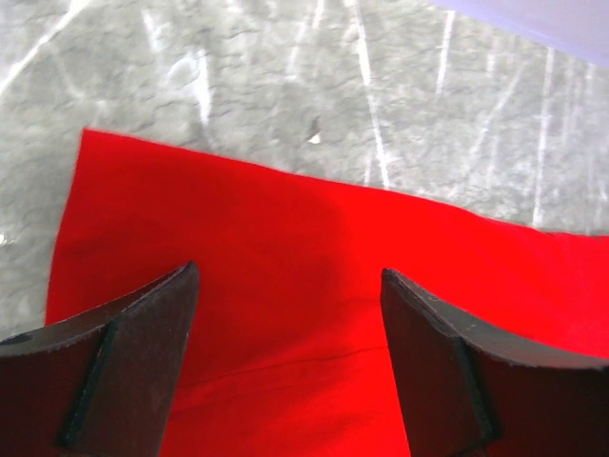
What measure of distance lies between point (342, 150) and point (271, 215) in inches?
2.40

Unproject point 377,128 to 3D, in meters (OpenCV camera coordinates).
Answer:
(0.044, -0.060, 0.219)

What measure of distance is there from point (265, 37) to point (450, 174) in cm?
15.4

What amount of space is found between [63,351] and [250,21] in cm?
16.1

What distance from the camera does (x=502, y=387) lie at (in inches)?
2.29

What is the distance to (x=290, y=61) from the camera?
0.608 feet

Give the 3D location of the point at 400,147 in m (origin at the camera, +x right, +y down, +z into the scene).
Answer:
(0.060, -0.052, 0.229)

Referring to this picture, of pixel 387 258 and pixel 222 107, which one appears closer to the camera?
pixel 222 107

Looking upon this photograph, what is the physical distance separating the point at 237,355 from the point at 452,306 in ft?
0.33

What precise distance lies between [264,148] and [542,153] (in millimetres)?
282

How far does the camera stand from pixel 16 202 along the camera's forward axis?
0.13 meters

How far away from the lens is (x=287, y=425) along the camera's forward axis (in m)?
0.18

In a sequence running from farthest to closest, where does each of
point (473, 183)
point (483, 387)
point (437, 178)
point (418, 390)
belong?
point (473, 183), point (437, 178), point (418, 390), point (483, 387)

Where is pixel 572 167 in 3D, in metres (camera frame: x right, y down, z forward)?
(0.267, -0.063, 0.365)

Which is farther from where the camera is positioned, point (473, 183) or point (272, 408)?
point (473, 183)

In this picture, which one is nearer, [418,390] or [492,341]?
[492,341]

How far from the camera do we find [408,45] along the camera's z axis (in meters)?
0.23

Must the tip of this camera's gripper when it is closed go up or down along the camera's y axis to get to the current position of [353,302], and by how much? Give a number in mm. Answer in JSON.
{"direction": "down", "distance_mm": 20}

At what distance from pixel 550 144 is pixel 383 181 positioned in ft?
0.72

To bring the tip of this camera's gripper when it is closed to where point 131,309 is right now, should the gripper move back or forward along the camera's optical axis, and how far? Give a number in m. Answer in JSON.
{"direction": "back", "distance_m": 0.052}

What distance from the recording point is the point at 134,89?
146 mm

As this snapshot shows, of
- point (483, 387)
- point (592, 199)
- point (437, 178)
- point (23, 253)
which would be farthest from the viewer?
point (592, 199)

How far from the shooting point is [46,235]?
0.429 feet

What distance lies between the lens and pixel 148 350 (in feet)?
0.34

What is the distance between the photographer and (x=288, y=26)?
0.18 metres

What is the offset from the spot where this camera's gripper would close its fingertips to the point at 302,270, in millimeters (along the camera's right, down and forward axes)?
(5, 2, 31)

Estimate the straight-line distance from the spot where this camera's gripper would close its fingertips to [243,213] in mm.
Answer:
36
